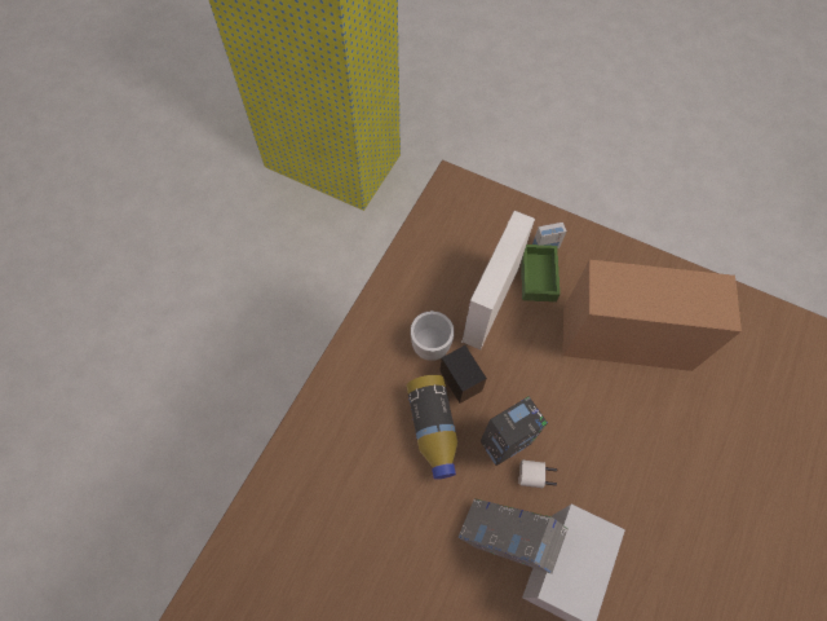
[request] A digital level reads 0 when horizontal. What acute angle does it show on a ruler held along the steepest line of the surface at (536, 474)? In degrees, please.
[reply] 2°
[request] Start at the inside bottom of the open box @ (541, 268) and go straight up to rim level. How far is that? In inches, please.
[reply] 0.8 in
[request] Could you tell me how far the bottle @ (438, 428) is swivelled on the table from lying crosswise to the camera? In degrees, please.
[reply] 79°
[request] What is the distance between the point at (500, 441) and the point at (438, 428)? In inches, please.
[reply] 3.6 in
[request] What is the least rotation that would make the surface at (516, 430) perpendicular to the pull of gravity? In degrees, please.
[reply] 0°
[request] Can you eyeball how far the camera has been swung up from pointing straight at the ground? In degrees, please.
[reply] 25°
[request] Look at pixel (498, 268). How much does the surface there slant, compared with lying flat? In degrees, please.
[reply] 0°
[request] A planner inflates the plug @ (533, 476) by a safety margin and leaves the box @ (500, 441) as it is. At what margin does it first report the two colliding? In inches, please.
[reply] 0.5 in
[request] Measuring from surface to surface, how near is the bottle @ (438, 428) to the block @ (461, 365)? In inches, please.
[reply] 0.3 in
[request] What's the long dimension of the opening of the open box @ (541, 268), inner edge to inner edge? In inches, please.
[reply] 3.0 in
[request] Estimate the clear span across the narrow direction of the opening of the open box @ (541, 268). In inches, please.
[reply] 1.7 in
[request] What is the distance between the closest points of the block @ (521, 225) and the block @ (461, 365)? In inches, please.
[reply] 1.0 in
